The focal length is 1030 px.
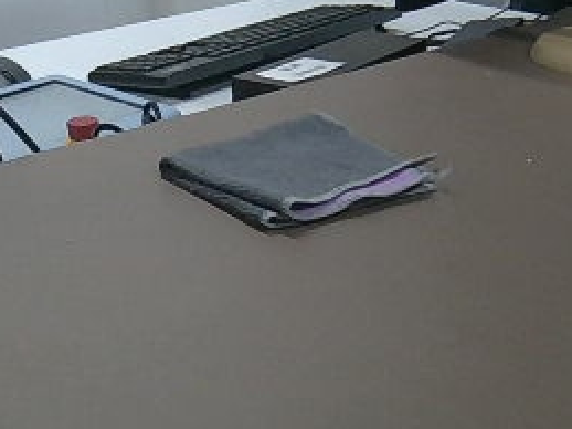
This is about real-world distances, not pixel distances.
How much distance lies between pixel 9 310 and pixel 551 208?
0.30 meters

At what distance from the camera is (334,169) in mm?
609

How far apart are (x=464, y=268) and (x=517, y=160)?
167 millimetres

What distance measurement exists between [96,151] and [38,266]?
0.583 ft

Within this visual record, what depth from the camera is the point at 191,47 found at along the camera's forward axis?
4.231 feet

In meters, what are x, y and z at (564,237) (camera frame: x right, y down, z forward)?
(0.141, 0.013, 0.543)

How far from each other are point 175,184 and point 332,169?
0.09 metres

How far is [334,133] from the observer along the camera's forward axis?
66.9 centimetres

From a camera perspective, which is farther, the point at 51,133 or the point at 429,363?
the point at 51,133

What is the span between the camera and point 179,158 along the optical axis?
2.062 ft

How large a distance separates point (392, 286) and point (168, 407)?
0.14 meters

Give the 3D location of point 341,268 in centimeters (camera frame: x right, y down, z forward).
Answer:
(2.7, 2.7, 50.8)

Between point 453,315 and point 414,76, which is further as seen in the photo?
point 414,76

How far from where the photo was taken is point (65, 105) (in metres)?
1.03

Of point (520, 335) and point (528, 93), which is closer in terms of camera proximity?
point (520, 335)

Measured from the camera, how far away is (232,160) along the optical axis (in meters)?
0.62

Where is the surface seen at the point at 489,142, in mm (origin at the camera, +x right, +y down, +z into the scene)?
(130, -45, 687)

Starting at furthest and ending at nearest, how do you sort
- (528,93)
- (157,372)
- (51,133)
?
(51,133), (528,93), (157,372)

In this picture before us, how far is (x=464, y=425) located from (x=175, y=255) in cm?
19.3

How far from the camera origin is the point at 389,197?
0.59 m

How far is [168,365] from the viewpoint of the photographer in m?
0.42

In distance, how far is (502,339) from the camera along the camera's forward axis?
44.4 centimetres

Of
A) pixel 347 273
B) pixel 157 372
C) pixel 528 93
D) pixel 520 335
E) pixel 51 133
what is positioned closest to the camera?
pixel 157 372
